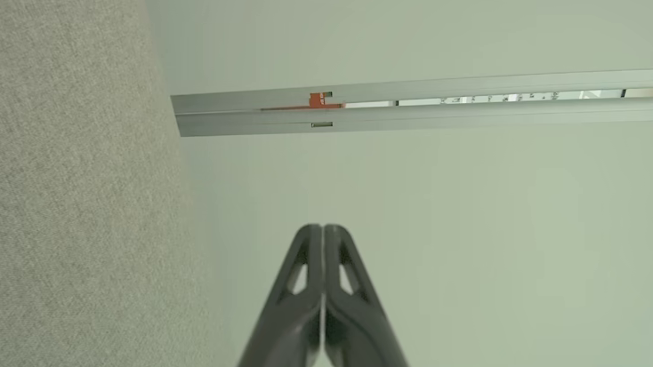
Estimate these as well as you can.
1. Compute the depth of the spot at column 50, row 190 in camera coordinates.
209 mm.
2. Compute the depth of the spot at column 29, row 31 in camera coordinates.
204 mm.
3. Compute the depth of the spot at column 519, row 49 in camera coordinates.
673 mm.
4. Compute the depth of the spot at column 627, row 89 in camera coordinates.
717 mm.
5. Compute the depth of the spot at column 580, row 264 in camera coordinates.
878 mm.
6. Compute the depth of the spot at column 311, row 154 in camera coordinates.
750 mm.
